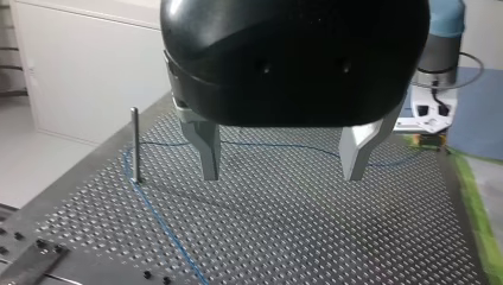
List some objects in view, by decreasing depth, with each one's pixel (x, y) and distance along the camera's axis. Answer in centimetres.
- white cabinet: [84, 74], 172.0 cm
- metal post: [134, 113], 62.0 cm
- metal bracket: [39, 257], 51.7 cm

